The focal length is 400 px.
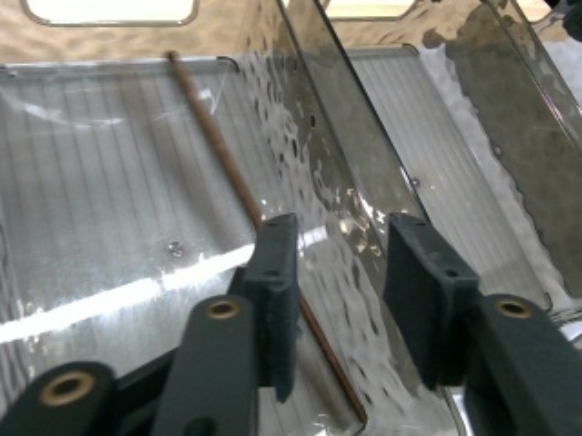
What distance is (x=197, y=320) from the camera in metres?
0.07

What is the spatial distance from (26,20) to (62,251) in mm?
118

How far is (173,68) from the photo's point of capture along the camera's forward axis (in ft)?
0.85

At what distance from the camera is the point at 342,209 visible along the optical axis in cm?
19.5

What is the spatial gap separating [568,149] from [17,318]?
1.097 feet

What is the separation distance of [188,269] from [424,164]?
0.20 m

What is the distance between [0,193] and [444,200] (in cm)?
27.7

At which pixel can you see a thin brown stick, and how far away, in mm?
(215, 144), 249 mm

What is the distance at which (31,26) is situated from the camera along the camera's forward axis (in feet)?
0.69

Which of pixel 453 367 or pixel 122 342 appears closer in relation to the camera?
pixel 453 367

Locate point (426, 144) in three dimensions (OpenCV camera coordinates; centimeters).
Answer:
(10.9, -5.9, 31.2)

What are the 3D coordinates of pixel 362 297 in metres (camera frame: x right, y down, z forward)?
(0.036, 0.040, 0.196)

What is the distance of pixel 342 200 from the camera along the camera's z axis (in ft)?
0.64

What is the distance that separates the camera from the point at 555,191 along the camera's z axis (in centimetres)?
27.3

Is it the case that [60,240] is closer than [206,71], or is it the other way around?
[60,240]

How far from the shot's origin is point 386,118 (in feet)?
1.01

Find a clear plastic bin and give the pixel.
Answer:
(106,182)

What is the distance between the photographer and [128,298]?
0.20 m

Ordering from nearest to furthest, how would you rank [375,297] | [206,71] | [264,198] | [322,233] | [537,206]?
[375,297]
[322,233]
[264,198]
[206,71]
[537,206]
